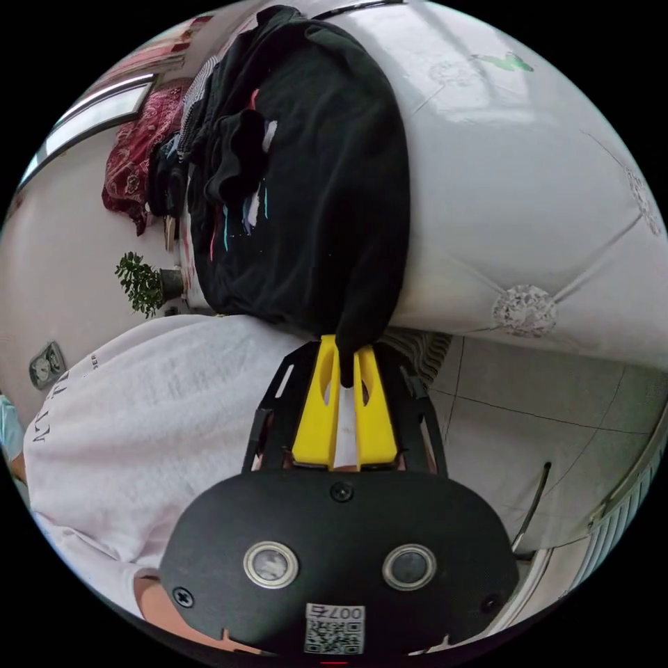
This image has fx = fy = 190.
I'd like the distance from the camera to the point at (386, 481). 4.5 cm
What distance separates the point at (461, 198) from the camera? 6.8 cm
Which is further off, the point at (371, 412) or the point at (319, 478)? the point at (371, 412)
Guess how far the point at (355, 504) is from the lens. 4.1 cm
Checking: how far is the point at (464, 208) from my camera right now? 7.0 cm
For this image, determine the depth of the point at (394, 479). 4.6 cm
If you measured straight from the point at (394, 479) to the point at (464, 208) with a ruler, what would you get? 11.7 cm
